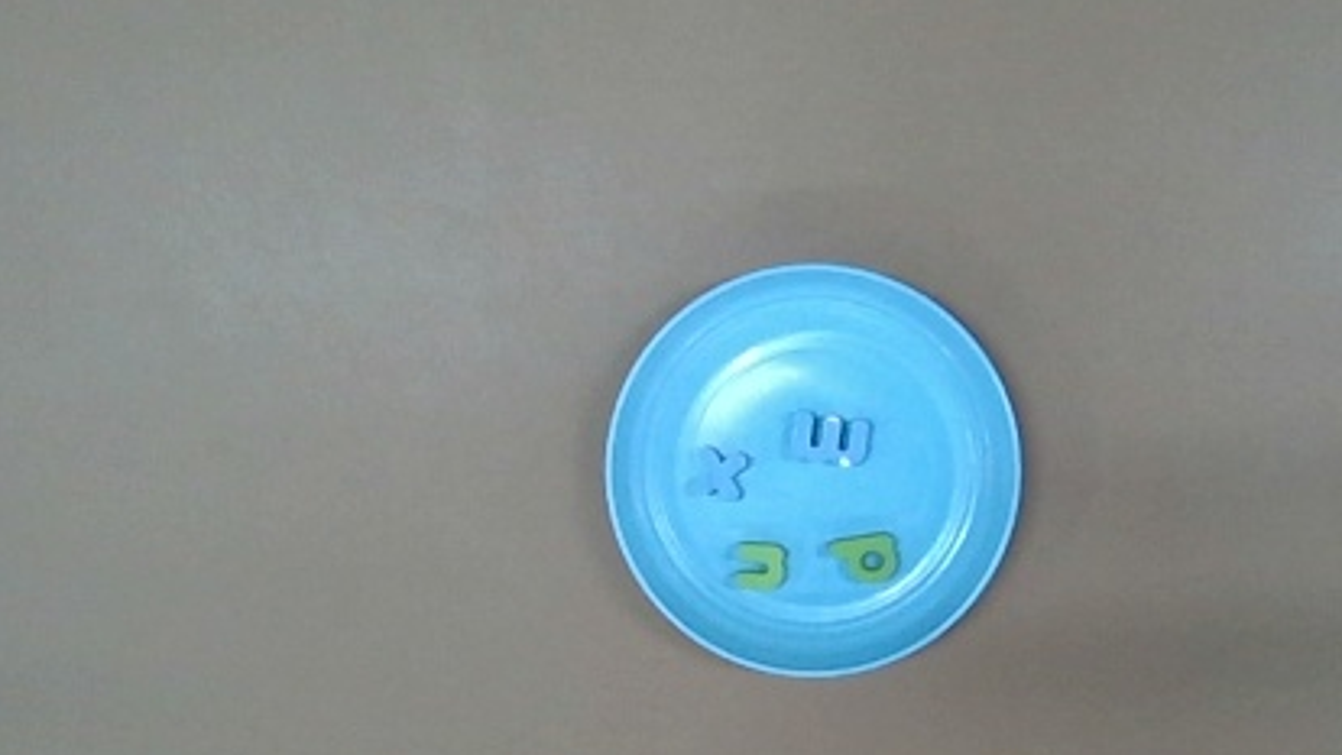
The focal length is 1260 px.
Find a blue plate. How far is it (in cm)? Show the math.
Location: (812, 442)
Opposite edges: (607, 471), (1019, 471)
Size in the image = 1019 − 607 = 412 px
Real size ≈ 19.9 cm
Depth = focal length × real size / size in the image = 1260 × 19.9 / 412 = 60.9 cm
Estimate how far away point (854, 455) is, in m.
0.621
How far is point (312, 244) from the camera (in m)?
0.614
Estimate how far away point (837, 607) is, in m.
0.630
